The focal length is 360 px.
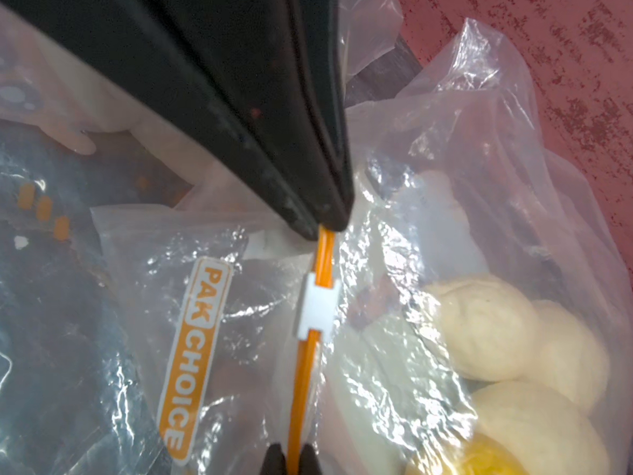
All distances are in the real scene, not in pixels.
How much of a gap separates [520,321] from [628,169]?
0.355m

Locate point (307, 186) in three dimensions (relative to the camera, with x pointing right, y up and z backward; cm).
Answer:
(-0.2, 1.0, -7.5)

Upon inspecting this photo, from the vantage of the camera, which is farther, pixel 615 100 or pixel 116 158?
pixel 615 100

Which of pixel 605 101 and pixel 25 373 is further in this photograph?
pixel 605 101

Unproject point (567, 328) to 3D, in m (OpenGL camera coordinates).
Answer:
(0.187, -0.065, -0.282)

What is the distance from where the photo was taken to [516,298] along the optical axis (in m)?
0.266

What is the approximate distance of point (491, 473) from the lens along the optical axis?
189 millimetres

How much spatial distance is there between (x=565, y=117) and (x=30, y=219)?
59.8 cm

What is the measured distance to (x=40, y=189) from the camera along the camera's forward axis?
17.2 centimetres

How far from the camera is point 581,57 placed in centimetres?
49.3

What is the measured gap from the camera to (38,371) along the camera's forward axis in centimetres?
13.8

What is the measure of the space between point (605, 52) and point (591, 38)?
0.078 ft

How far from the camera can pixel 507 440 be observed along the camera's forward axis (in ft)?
0.711

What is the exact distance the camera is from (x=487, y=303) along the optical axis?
0.258 m

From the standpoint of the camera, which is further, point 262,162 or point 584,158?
point 584,158

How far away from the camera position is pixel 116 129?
21.5cm

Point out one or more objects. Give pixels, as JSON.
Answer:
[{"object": "white slider", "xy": [317, 305]}]

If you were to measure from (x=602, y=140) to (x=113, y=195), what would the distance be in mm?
566
